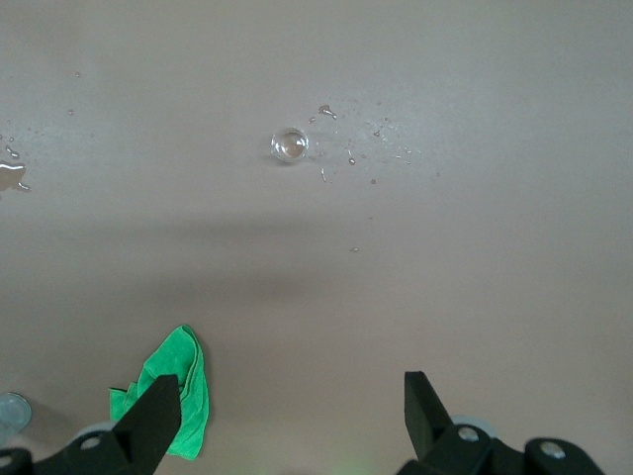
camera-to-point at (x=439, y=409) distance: 119 mm
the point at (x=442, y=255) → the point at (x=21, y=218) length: 686 mm
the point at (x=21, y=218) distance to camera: 617 mm
